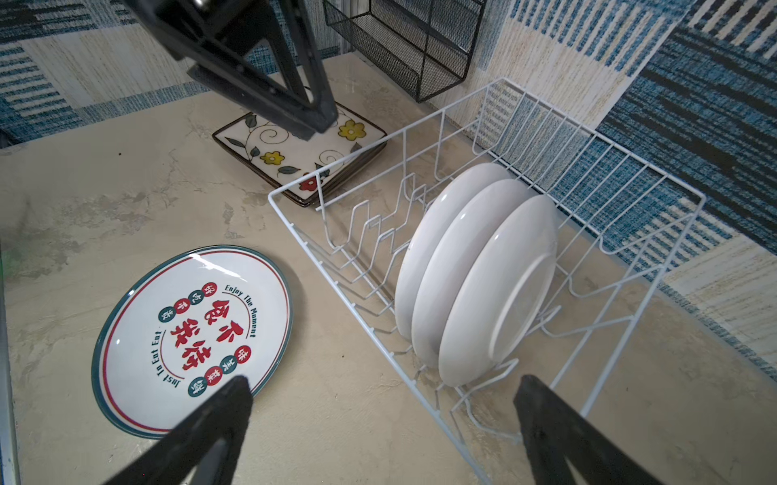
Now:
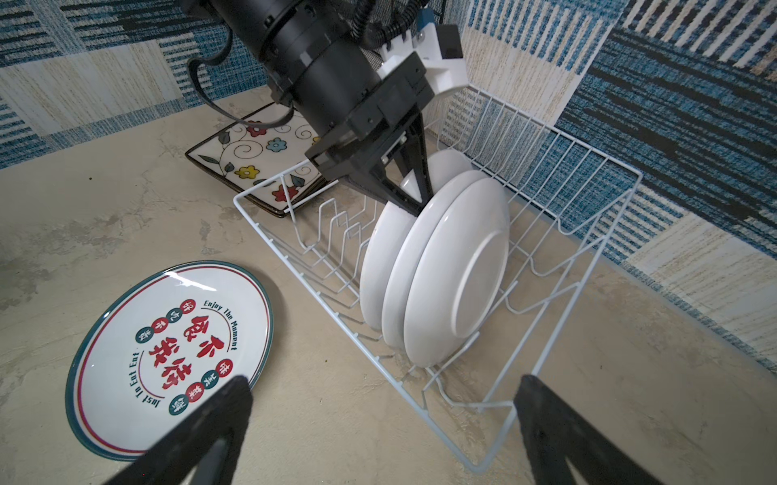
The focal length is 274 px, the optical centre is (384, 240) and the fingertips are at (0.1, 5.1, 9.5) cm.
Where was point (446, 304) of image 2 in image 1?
[486, 325]
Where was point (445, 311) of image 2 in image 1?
[484, 335]
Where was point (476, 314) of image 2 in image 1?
[512, 337]
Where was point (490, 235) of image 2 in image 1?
[539, 257]
